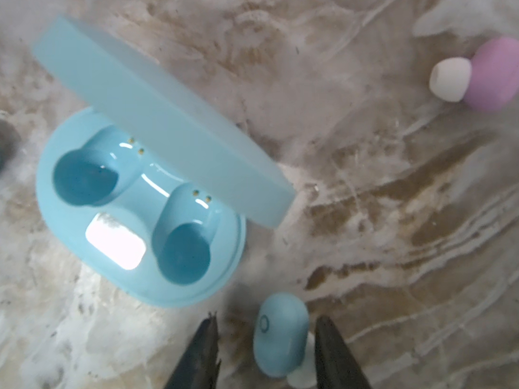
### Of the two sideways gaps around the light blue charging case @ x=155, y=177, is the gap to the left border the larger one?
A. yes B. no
B. no

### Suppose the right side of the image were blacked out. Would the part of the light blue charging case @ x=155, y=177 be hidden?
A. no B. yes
A. no

